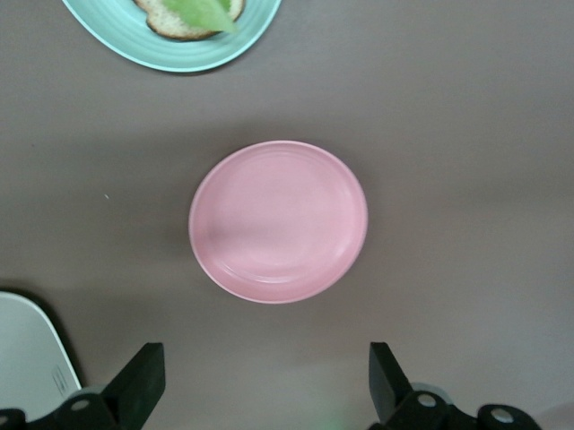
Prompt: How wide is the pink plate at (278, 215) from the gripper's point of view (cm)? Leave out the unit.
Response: 20.0

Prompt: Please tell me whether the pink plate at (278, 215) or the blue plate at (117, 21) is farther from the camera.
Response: pink plate

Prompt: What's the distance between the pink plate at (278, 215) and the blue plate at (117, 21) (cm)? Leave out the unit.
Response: 24.2

